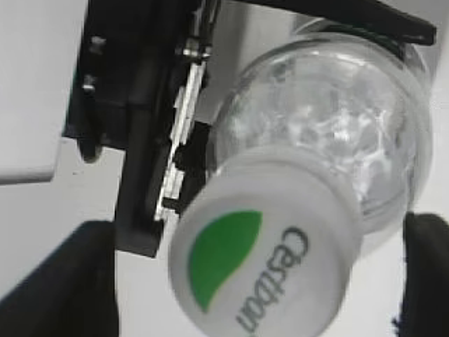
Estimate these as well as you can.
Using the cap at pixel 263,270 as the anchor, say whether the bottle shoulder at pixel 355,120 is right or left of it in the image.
right
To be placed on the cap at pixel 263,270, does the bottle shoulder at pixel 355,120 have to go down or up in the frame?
down
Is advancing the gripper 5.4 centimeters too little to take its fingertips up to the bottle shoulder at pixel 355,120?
no
